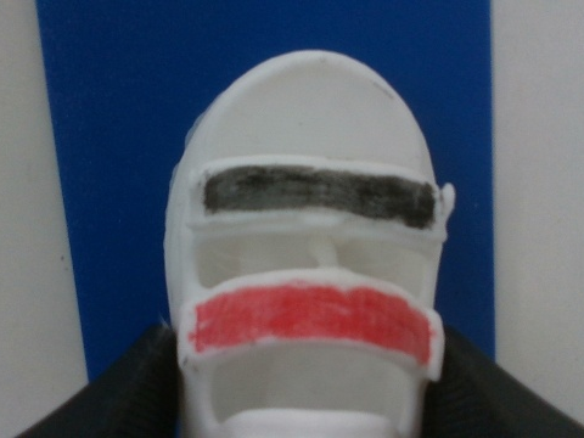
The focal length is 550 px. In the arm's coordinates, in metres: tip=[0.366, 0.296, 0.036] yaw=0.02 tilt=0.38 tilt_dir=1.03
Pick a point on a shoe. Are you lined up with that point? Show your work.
Shoe: at (309, 257)
Going straight down, the gripper lands at: (292, 370)
Error right in the image ≈ -0.003 m
Error up in the image ≈ 0.027 m
Image right, in the arm's axes = (cos(yaw), sin(yaw)) = (cos(0.02), sin(0.02)) = (1.000, 0.020)
Image up, in the arm's axes = (-sin(yaw), cos(yaw)) = (-0.020, 1.000)
Move = error right × image right + error up × image up = -0.003 × (1.000, 0.020) + 0.027 × (-0.020, 1.000) = (-0.004, 0.027) m
New position = tip + move = (0.366, 0.296) + (-0.004, 0.027) = (0.362, 0.323) m
Distance to move = √((-0.004)² + 0.027²) = 0.027 m
Lined up (within 0.02 m)? 0.027 ≥ 0.02, so no
